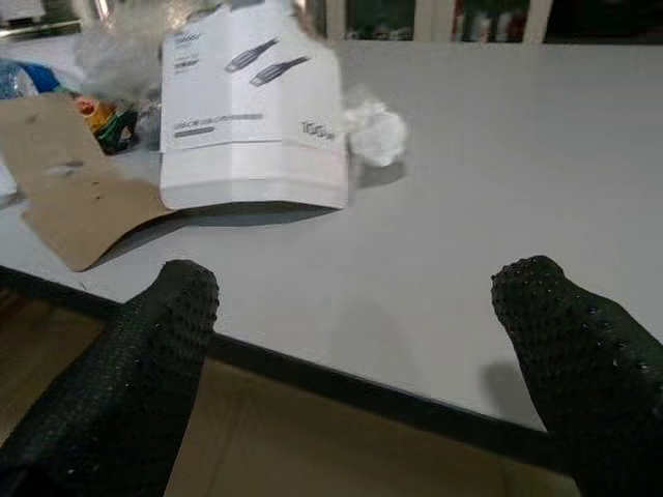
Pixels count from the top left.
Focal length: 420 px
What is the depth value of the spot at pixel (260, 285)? 173 mm.
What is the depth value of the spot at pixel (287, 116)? 216 mm.
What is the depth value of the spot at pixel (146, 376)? 64 mm.
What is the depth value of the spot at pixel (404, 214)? 213 mm.
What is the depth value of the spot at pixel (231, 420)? 877 mm.
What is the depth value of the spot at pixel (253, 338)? 151 mm.
